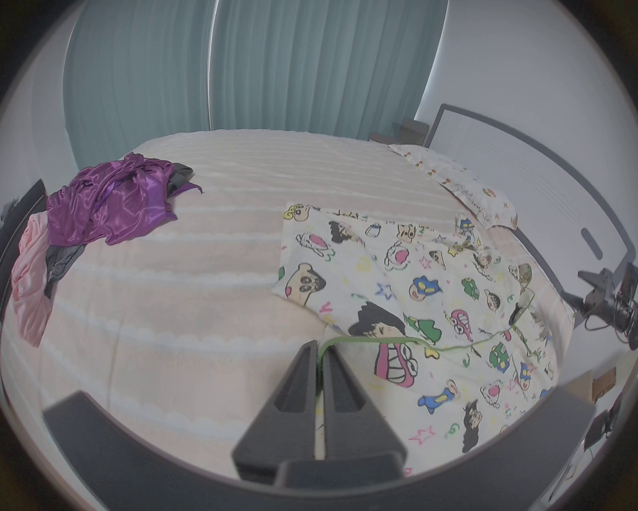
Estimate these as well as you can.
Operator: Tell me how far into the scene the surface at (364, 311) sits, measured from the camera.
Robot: 15.7 cm or so.
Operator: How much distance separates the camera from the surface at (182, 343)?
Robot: 13.4 cm from the camera.
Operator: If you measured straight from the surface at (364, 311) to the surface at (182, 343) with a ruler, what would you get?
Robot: Estimated: 18.6 cm.
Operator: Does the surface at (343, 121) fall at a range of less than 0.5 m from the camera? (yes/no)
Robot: No.
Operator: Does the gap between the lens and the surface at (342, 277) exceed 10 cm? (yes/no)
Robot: Yes.
